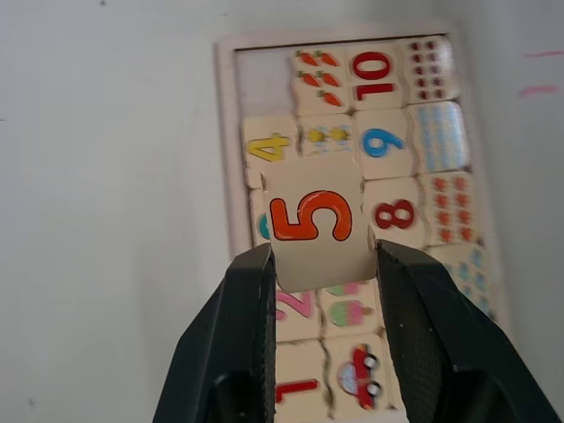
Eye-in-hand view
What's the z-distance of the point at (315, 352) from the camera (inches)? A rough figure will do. 7 inches
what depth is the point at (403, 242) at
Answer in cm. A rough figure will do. 18 centimetres
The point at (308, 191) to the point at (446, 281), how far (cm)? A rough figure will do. 4 centimetres
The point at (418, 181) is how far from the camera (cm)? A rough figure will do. 19 centimetres
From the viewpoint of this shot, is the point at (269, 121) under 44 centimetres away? yes
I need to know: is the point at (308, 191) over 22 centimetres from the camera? no
